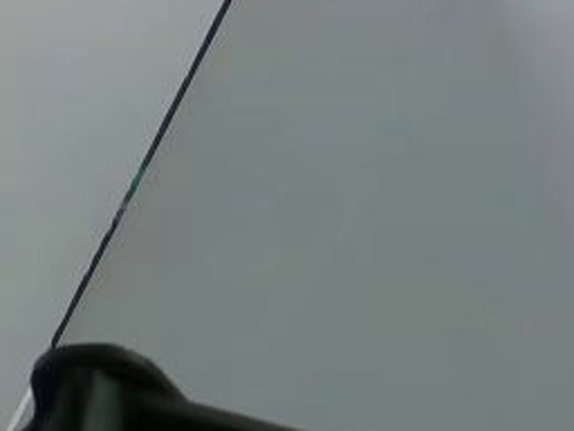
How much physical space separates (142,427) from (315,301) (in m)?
0.58

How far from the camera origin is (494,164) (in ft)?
2.46

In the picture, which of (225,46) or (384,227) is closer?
(384,227)

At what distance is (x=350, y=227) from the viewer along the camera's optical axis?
788mm

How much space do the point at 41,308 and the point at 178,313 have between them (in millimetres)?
100

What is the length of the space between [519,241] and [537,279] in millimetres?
30

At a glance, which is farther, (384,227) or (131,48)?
(131,48)

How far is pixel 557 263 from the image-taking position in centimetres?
68.4

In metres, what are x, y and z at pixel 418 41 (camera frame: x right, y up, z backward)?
(0.081, 0.107, -0.853)

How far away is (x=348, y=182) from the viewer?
0.81 meters

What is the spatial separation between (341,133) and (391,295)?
0.470ft

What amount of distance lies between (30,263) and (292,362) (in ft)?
0.69

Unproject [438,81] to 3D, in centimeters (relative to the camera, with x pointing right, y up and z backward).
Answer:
(9.0, 7.9, -81.9)

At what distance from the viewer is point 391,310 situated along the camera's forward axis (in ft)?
2.40

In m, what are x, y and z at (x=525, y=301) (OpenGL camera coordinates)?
(0.119, -0.043, -0.681)

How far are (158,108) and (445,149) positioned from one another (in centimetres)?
25.0

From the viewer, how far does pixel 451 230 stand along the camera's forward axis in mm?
740

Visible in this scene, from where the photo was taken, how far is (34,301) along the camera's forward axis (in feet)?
2.85

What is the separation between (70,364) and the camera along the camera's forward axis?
0.617 feet

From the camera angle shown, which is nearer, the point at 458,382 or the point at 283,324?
the point at 458,382

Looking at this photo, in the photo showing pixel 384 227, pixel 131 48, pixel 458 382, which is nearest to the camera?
pixel 458 382

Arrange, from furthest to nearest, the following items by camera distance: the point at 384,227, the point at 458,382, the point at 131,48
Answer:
1. the point at 131,48
2. the point at 384,227
3. the point at 458,382

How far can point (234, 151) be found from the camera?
89.6cm
